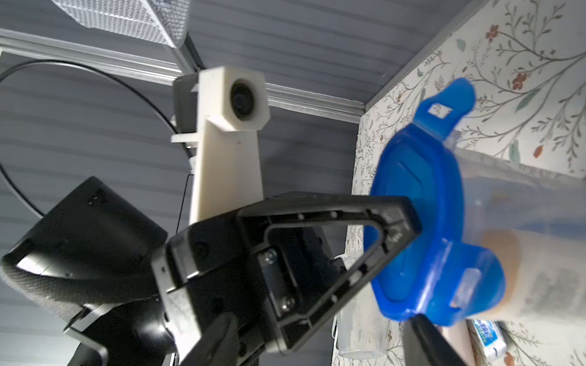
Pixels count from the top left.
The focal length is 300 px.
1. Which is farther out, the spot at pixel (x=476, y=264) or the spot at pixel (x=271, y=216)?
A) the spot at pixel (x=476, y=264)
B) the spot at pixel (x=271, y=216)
B) the spot at pixel (x=271, y=216)
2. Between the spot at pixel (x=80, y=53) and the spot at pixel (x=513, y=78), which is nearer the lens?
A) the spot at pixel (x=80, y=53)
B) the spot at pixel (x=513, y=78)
B) the spot at pixel (x=513, y=78)
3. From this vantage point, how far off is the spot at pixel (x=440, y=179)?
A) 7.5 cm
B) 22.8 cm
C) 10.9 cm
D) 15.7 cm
C) 10.9 cm
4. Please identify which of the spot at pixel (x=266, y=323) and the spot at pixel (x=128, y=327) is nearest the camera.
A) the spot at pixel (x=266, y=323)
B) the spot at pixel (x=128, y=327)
A) the spot at pixel (x=266, y=323)
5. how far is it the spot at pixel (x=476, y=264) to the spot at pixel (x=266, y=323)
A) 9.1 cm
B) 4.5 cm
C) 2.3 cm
A) 9.1 cm
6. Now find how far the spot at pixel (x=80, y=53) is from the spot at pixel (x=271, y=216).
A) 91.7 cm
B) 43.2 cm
A) 91.7 cm
